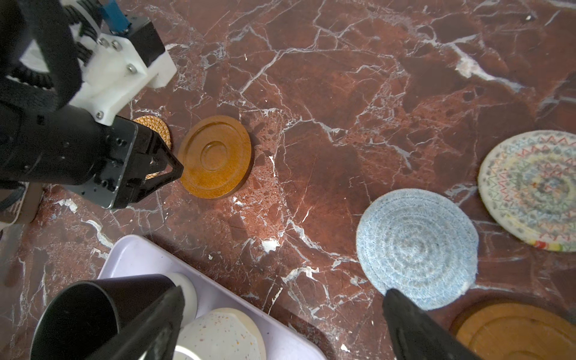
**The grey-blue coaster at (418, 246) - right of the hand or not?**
Yes

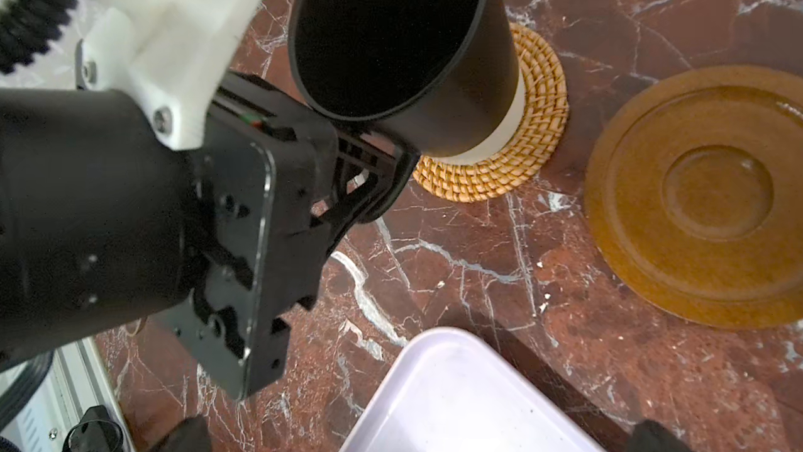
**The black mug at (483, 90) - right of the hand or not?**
Yes

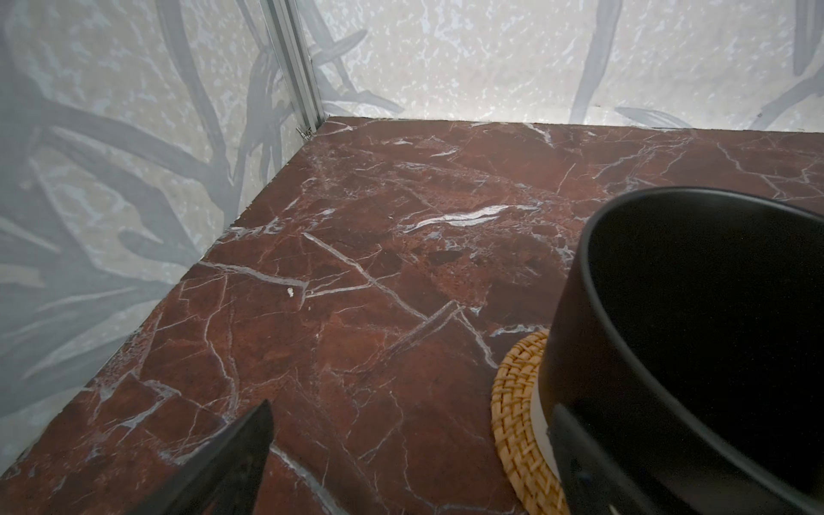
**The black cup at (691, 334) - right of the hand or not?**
Yes

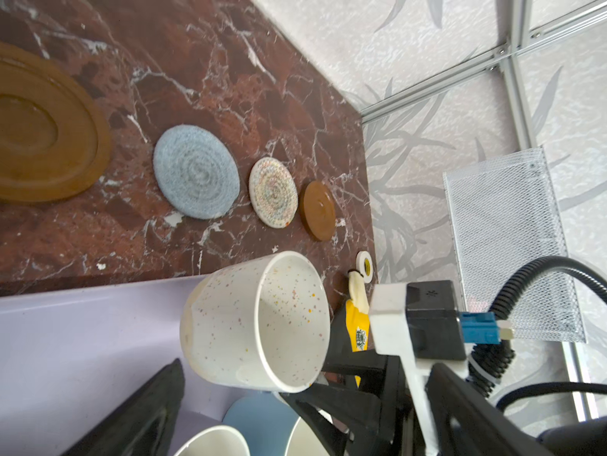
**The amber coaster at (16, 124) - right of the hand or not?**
No

